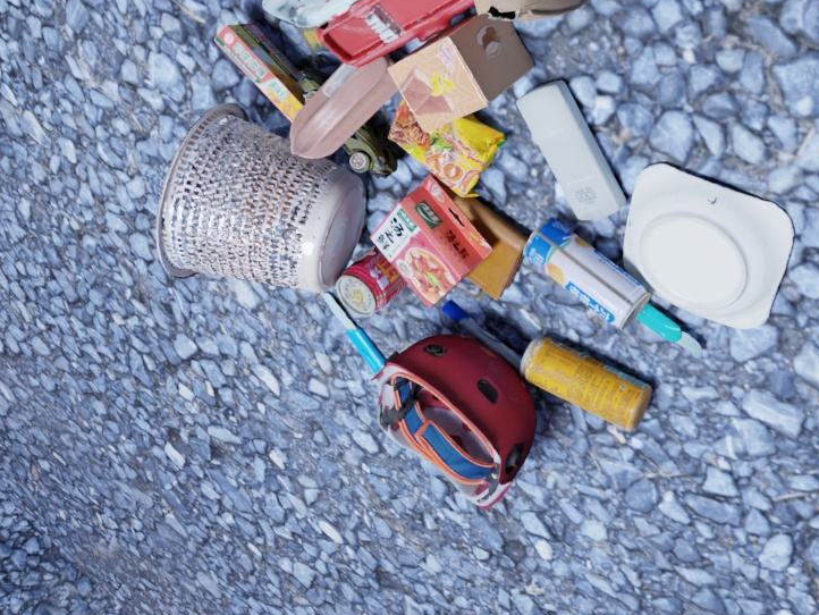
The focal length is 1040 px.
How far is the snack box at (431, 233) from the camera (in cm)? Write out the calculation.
Opposite edges: (396, 204), (463, 279)
Real size: about 11.5 cm
Size in pixels = sqrt((463 - 396)^2 + (279 - 204)^2) = 101 px
Distance = focal length * real size / size in pixels = 1040 * 11.5 / 101 = 118.4 cm
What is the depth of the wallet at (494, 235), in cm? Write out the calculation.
Opposite edges: (447, 188), (524, 247)
Real size: about 11.3 cm
Size in pixels = sqrt((524 - 447)^2 + (247 - 188)^2) = 97 px
Distance = focal length * real size / size in pixels = 1040 * 11.3 / 97 = 121.2 cm
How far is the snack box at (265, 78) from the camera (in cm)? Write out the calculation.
Opposite edges: (223, 27), (301, 108)
Real size: about 13.1 cm
Size in pixels = sqrt((301 - 223)^2 + (108 - 27)^2) = 112 px
Distance = focal length * real size / size in pixels = 1040 * 13.1 / 112 = 121.6 cm
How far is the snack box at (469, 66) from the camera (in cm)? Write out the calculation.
Opposite edges: (407, 105), (520, 37)
Real size: about 13.1 cm
Size in pixels = sqrt((520 - 407)^2 + (105 - 37)^2) = 132 px
Distance = focal length * real size / size in pixels = 1040 * 13.1 / 132 = 103.2 cm
